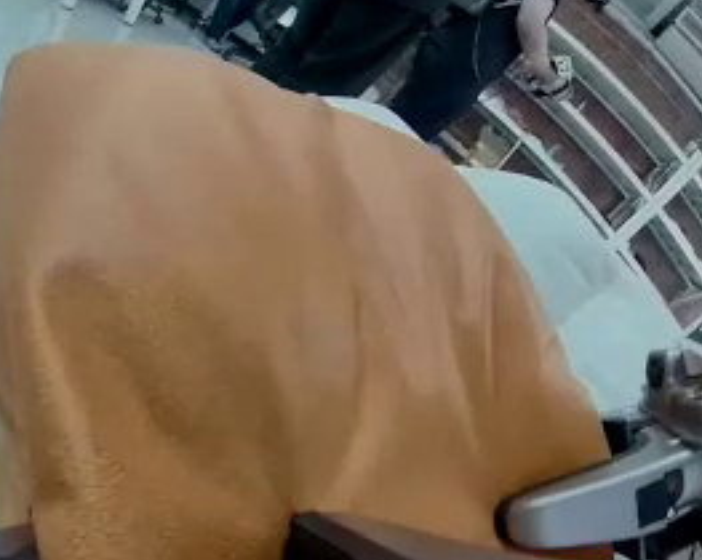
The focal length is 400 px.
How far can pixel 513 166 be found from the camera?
146.04 inches

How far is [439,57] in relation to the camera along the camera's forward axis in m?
1.52

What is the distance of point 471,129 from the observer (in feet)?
11.47

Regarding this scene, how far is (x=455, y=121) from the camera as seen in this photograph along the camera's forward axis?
5.391ft

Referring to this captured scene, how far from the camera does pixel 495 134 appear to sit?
135.36 inches

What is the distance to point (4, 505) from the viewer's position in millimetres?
163

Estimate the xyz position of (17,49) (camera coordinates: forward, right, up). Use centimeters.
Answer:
(101.1, -108.9, 89.2)

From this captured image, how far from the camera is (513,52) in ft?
4.96

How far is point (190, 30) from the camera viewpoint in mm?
3149

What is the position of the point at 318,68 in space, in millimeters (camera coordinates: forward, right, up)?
(1016, -55, 548)

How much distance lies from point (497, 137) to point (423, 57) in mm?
2117

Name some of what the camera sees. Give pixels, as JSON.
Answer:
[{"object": "orange pillow", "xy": [220, 286]}]
